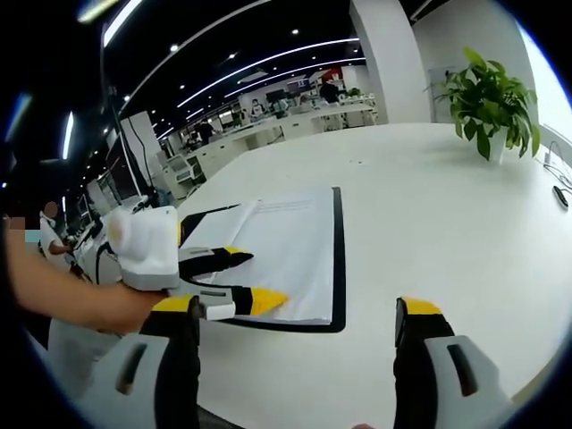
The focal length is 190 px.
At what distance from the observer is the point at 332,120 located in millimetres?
4112

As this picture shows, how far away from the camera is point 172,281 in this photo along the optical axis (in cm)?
14.2

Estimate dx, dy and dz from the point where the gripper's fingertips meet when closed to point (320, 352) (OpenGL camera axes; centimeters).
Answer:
(2.4, -7.7, -3.2)

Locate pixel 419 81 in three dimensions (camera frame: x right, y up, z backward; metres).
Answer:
(1.784, 1.932, -1.671)

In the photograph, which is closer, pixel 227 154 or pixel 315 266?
pixel 315 266

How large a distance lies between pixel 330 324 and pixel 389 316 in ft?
0.22

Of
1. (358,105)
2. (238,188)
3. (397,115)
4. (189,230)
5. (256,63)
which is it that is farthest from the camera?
(256,63)

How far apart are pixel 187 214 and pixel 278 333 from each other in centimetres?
54.1

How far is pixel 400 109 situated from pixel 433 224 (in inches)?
105.51

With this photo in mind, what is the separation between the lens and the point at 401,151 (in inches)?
20.09

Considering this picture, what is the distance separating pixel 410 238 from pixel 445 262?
0.07 meters

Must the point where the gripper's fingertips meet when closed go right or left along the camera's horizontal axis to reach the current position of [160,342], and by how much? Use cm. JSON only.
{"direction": "left", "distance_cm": 8.1}

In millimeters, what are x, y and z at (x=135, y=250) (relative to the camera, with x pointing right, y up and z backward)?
(-138, -28, -120)

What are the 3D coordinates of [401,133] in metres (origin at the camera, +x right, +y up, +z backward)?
(0.482, 0.377, -0.678)

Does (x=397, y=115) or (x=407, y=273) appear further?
(x=397, y=115)

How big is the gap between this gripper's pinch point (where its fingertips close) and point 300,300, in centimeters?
8.4

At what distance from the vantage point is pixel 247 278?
25.9cm

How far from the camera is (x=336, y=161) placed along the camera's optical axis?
56.4 centimetres

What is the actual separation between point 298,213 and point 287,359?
263 mm

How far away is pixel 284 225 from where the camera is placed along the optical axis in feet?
1.12

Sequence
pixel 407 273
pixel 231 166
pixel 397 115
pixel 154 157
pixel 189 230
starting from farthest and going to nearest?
1. pixel 154 157
2. pixel 397 115
3. pixel 231 166
4. pixel 189 230
5. pixel 407 273

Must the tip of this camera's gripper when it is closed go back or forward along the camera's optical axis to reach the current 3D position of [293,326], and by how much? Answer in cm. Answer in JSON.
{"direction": "forward", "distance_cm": 6.6}

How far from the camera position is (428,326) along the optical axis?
0.288 feet

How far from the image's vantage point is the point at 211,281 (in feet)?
0.89

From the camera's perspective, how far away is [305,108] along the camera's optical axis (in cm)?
390.5

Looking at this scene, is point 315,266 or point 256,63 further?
point 256,63

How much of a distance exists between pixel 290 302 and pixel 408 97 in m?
2.94
